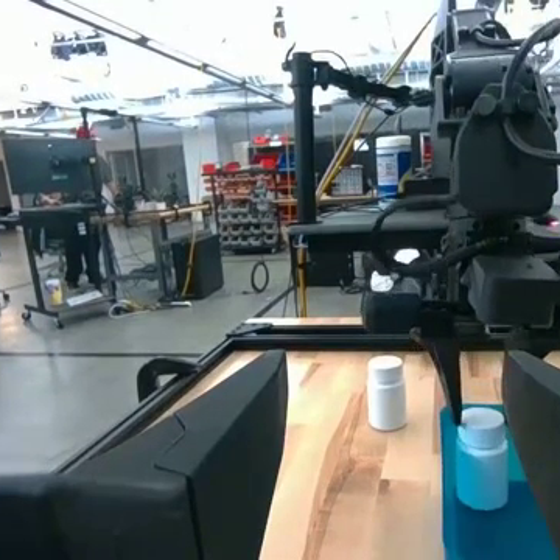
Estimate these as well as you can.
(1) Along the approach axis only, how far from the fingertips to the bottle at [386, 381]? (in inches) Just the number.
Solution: 13.7
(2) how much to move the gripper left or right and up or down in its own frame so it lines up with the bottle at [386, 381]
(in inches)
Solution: right 0.9 and down 8.3
